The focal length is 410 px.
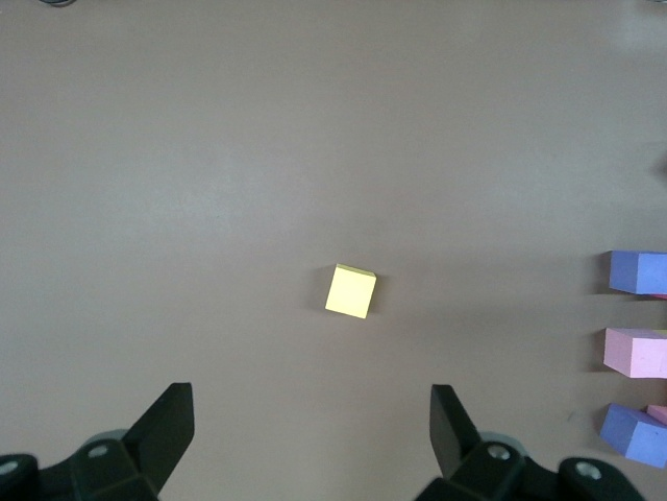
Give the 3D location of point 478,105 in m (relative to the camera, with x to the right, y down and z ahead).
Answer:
(0.220, -0.231, 0.623)

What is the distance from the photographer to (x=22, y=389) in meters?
0.665

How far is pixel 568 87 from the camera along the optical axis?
0.619 m

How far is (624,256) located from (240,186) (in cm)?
59.8

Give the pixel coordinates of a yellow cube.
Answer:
(350, 290)

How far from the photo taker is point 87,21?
623 millimetres

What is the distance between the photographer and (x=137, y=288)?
65.0 centimetres

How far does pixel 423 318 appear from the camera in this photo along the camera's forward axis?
64.6 cm

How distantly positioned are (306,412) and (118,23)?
2.244 feet

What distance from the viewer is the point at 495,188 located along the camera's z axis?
2.071ft

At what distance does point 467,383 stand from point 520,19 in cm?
57.5

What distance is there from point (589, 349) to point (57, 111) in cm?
93.0

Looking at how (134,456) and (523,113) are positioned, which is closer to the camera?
(134,456)

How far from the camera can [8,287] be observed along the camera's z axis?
25.71 inches

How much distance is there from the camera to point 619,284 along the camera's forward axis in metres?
0.609

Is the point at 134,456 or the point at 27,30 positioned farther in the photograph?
the point at 27,30

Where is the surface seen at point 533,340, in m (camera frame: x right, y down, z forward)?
(0.316, 0.138, 0.647)
